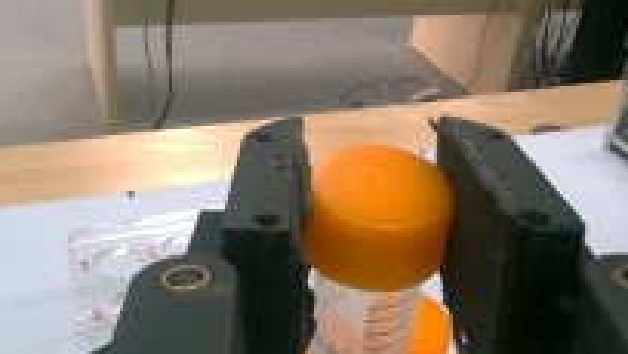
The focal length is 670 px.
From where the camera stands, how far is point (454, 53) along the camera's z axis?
2.225 m

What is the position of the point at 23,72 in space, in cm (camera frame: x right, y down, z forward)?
(-89.1, -32.0, 201.8)

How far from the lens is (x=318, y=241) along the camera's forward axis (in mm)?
97

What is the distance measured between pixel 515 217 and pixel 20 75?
7.017 ft

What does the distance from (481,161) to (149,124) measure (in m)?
1.801

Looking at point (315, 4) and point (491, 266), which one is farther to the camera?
point (315, 4)

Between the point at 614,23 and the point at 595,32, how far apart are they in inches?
1.69

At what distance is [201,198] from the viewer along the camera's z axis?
0.393 metres

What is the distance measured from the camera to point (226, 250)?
0.079m

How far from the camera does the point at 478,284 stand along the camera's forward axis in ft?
0.289

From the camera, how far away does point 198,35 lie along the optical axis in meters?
2.387

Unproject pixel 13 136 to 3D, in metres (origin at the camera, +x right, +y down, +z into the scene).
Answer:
(-0.772, -0.103, 1.697)

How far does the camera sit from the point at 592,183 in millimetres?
455

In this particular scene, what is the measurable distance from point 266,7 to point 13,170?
1.246 m

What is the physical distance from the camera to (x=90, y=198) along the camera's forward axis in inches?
15.08

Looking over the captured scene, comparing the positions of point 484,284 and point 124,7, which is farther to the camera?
point 124,7

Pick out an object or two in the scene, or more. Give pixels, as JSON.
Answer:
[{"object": "clear graduated tube", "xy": [377, 260]}]

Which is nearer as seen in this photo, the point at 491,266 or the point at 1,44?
the point at 491,266
